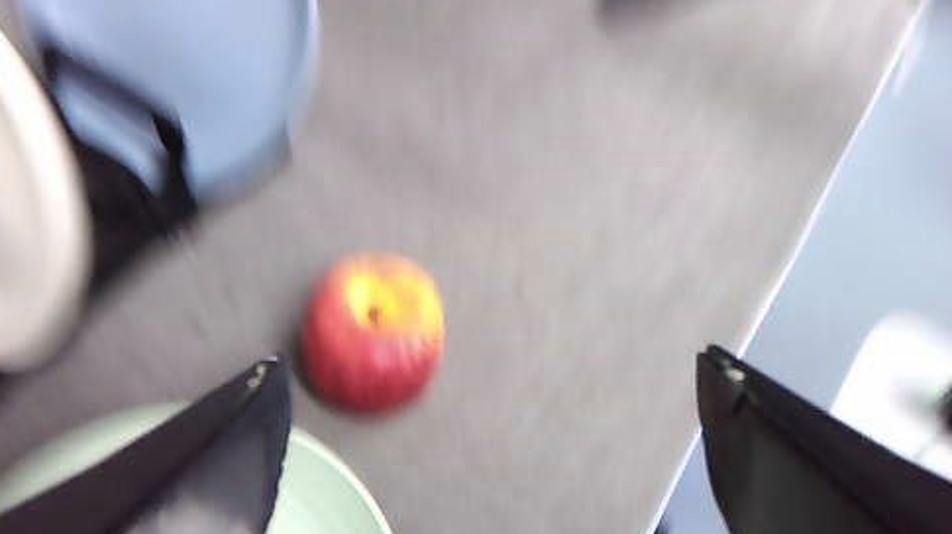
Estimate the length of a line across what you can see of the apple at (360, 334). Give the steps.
Physical span ≈ 7.1 cm
Opposite edges: (299, 334), (444, 334)
Apparent span = 444 - 299 = 145 px
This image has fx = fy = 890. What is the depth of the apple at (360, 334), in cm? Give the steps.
Depth = focal length × physical span / apparent span = 890 × 7.1 / 145 = 43.6 cm
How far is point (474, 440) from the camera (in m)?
0.47
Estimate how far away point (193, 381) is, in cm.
46.6
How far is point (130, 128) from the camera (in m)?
0.51
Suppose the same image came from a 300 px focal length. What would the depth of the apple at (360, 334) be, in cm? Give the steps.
Depth = focal length × physical span / apparent span = 300 × 7.1 / 145 = 14.7 cm
